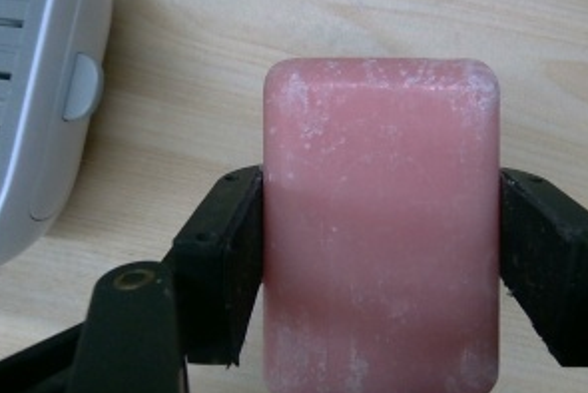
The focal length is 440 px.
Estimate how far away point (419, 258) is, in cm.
7.9
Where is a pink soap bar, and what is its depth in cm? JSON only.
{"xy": [383, 124], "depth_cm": 7.9}
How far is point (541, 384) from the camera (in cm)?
16.6
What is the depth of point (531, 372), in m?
0.17
